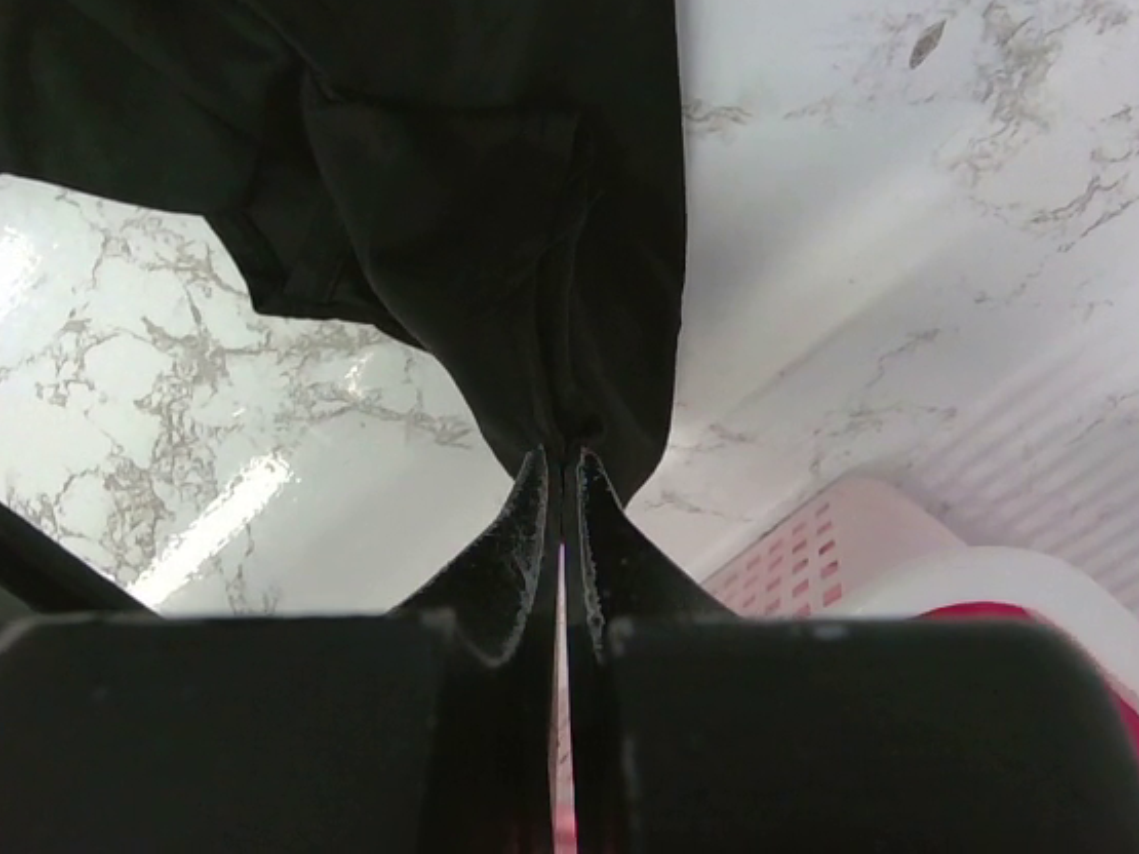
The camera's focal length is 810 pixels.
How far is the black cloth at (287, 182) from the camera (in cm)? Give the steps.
Actual span ≈ 19.5 cm
Endpoints: (52, 182), (682, 182)
Span in the image = 682 - 52 = 630 px
Distance = focal length × actual span / span in the image = 810 × 19.5 / 630 = 25.1 cm
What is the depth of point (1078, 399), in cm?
27.1
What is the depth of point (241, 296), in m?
0.27
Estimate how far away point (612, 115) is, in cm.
23.7
